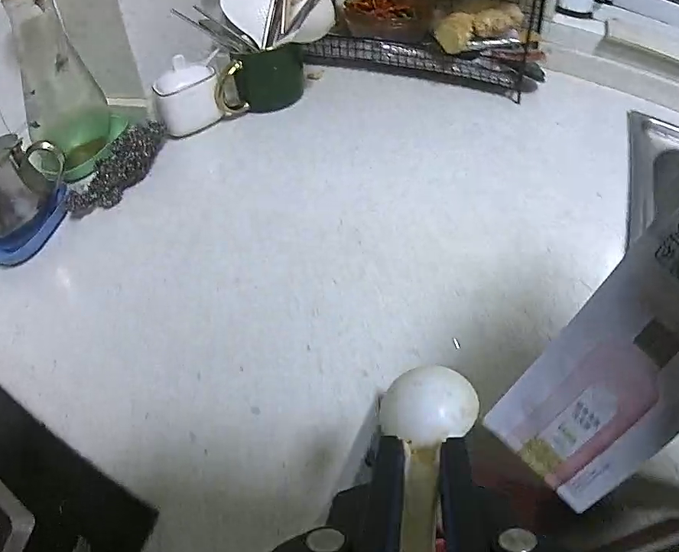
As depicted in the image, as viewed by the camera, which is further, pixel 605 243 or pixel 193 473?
pixel 605 243

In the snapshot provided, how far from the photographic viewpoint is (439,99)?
1.701 feet

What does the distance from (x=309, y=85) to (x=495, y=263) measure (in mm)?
362

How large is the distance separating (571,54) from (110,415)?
2.203 ft

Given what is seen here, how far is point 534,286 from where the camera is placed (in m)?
0.33

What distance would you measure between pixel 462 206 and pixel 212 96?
304mm

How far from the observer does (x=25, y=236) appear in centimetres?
40.9

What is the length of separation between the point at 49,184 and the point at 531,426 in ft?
1.66

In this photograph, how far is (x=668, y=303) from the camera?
4.75 inches

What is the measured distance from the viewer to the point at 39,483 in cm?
25.9

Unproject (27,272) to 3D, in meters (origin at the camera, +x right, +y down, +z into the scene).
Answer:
(-0.324, -0.013, 0.408)

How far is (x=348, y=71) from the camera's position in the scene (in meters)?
0.59

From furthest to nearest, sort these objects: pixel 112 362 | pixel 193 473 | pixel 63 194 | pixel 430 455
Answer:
pixel 63 194 → pixel 112 362 → pixel 193 473 → pixel 430 455

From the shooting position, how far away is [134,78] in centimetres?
49.8

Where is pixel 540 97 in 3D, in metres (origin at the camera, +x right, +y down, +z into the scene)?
(0.238, -0.228, 0.517)

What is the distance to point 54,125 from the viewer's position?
0.44 m

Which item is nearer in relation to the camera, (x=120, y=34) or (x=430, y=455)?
(x=430, y=455)

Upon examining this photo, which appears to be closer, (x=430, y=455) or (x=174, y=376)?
(x=430, y=455)

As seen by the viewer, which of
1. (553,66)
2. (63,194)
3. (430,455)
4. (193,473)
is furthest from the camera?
(553,66)

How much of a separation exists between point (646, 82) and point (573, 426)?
59.1 cm

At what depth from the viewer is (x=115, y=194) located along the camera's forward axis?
1.473ft

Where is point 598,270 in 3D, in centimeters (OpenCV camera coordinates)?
(20.2, -0.8, 33.1)

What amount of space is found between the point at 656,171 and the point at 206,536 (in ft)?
1.76
